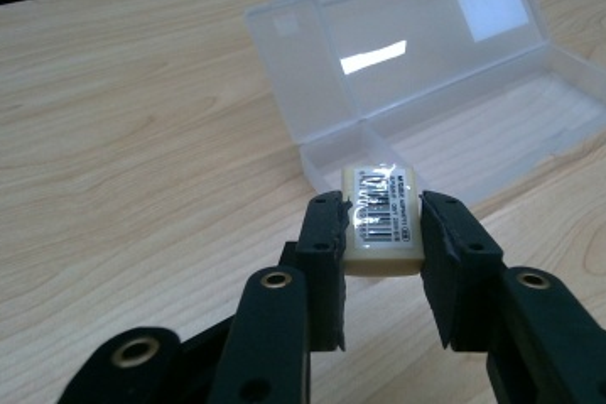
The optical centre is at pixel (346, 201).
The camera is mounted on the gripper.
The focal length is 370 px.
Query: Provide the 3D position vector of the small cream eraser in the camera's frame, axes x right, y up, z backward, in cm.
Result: [1.0, -1.0, -9.5]
